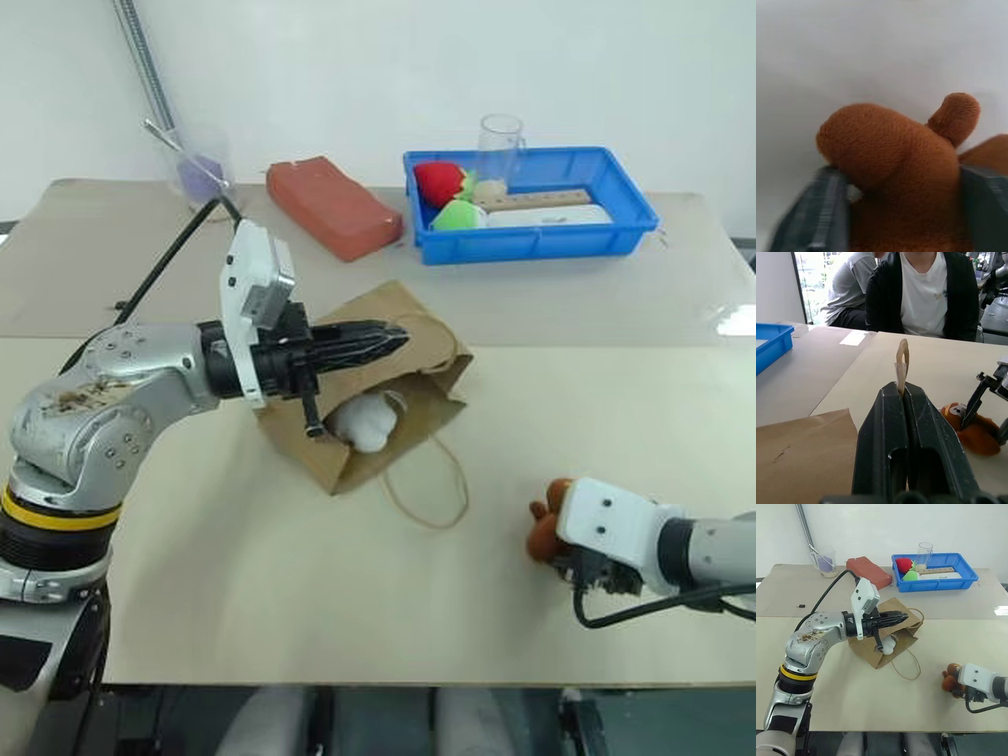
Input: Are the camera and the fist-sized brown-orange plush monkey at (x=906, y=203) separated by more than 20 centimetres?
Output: No
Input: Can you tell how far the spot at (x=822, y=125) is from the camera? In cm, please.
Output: 9.0 centimetres
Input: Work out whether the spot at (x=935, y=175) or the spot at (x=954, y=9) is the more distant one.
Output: The spot at (x=954, y=9)
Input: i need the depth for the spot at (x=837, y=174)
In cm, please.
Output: 8.5 centimetres
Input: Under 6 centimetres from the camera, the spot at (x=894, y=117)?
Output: No
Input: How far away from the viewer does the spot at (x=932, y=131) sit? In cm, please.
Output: 10.0 centimetres
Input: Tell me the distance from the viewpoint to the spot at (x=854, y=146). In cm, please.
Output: 8.5 centimetres
